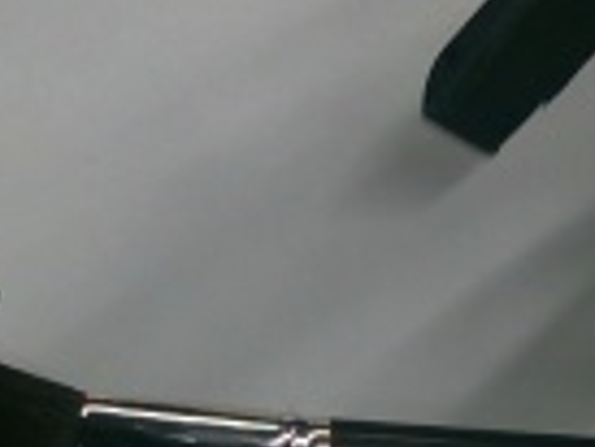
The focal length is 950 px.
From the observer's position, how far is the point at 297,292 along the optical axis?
0.681ft

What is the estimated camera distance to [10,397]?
0.176 m

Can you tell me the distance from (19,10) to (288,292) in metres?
0.118

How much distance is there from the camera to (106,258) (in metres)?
0.209

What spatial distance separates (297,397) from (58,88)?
10.6cm

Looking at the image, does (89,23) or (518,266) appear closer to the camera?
(518,266)

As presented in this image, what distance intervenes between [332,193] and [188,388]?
6.2cm

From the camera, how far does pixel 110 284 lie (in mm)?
205

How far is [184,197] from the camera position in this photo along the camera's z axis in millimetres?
222

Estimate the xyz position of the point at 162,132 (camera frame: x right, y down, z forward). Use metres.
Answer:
(-0.034, -0.023, 0.234)

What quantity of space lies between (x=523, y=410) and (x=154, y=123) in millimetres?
111

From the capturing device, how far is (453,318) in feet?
0.678

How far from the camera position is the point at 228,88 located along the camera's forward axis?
24.6 centimetres

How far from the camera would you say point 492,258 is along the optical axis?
217 mm

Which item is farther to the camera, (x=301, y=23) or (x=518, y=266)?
(x=301, y=23)

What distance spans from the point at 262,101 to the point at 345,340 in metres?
0.073

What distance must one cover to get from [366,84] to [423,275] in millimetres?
61

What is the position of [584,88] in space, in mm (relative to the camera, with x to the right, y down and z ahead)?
(74, -35, 254)

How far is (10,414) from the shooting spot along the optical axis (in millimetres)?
175

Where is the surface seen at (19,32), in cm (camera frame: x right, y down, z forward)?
(-7.6, -5.2, 25.4)
